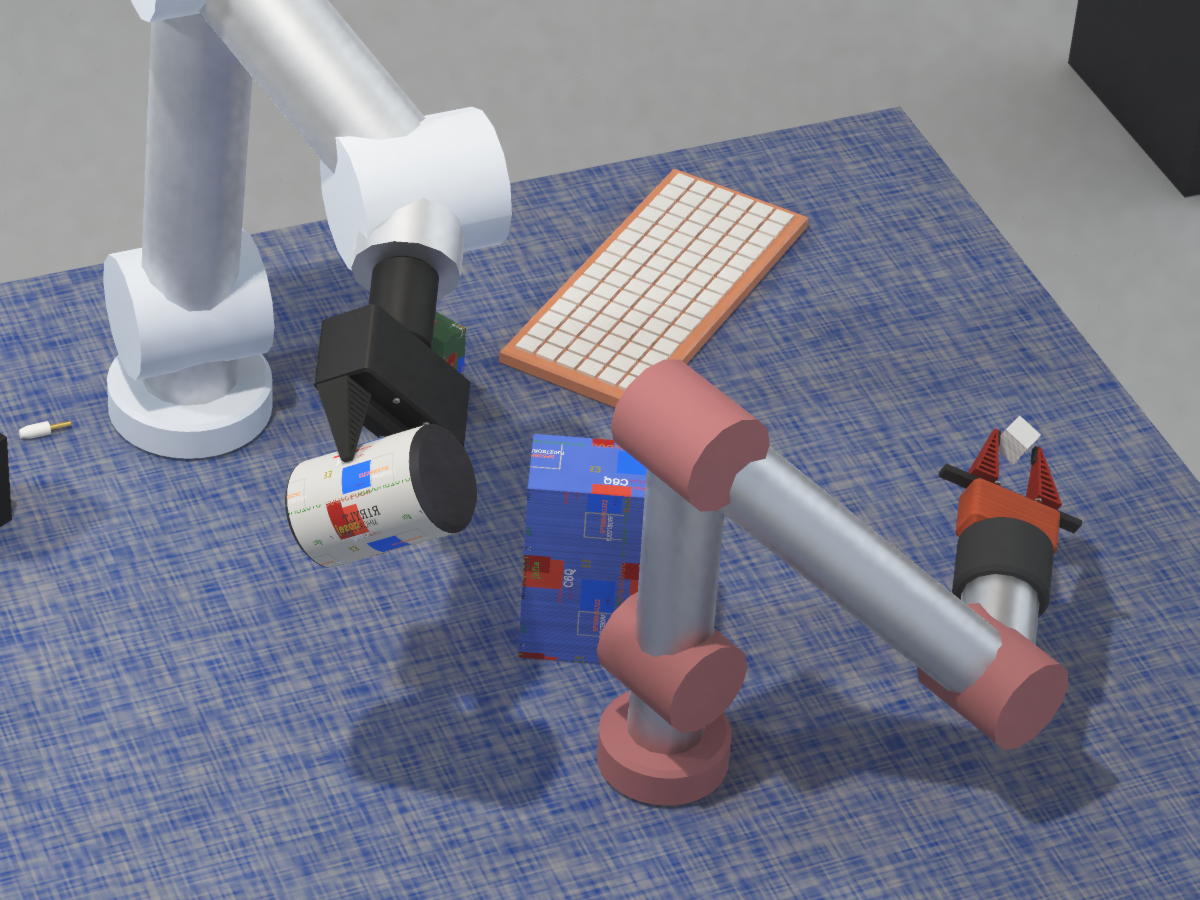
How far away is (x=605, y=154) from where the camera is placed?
16.018ft

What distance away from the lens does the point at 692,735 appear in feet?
8.66

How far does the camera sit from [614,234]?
314.4 centimetres

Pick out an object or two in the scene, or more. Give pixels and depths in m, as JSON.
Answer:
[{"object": "plug", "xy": [41, 429], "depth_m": 2.918}, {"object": "can", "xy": [381, 496], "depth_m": 2.445}]

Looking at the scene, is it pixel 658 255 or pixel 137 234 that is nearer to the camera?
pixel 658 255

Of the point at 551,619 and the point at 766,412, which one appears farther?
the point at 766,412

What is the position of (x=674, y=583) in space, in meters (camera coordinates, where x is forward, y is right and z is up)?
(2.538, 0.051, -0.091)

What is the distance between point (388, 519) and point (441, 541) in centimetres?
40.8

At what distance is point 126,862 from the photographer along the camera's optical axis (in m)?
2.58

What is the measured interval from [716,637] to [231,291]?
51.2cm

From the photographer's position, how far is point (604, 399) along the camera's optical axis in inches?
117.67

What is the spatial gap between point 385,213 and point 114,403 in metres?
0.44

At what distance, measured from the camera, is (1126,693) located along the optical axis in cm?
276.8

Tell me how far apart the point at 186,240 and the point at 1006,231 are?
218.4 centimetres

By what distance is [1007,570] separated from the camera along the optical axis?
8.693 feet

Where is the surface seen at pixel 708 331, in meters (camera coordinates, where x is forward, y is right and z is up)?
(3.055, 0.089, 0.097)

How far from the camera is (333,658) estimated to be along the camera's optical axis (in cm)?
275.0

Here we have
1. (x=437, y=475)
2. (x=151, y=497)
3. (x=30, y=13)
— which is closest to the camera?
(x=437, y=475)
